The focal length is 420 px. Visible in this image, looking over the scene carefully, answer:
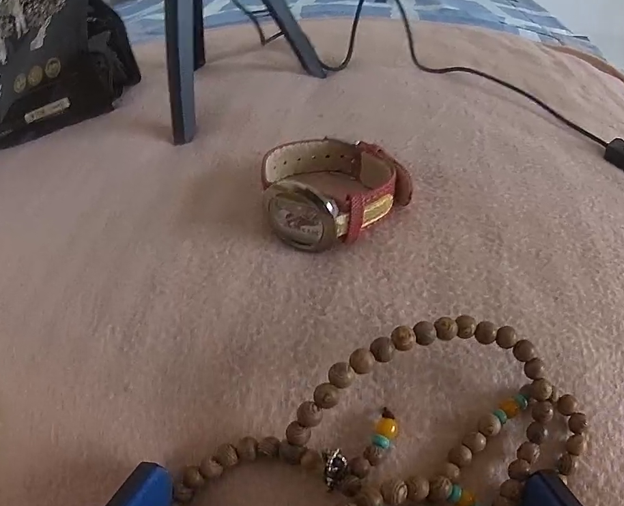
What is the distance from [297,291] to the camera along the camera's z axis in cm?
14.7

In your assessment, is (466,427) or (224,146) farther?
(224,146)

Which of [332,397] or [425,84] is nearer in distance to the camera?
[332,397]

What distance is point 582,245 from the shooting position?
0.506ft

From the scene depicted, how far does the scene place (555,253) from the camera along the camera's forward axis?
152mm

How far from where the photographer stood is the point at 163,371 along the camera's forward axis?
0.13m

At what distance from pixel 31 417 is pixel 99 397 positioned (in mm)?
32

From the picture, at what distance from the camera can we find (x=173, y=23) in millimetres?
219

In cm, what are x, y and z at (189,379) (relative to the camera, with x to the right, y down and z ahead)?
(-4.0, 3.9, 12.6)

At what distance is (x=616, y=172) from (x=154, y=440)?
26.3 cm

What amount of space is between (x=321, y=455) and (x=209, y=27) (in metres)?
0.53

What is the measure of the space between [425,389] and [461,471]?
1.08 inches

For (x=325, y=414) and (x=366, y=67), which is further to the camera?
(x=366, y=67)

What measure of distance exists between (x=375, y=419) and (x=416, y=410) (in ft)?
0.04

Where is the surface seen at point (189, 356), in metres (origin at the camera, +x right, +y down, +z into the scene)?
(-0.041, 0.033, 0.132)

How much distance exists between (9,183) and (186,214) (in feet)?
0.58

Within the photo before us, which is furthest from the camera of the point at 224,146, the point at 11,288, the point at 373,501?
the point at 224,146

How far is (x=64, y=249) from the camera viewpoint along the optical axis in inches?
7.11

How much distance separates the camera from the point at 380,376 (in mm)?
121

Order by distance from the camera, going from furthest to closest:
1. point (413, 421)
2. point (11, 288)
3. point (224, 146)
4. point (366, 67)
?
point (366, 67) > point (224, 146) > point (11, 288) > point (413, 421)

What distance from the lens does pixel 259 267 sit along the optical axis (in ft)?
0.52

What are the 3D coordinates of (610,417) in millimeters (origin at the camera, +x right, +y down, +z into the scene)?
(97, 48, 103)

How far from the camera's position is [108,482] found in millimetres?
103
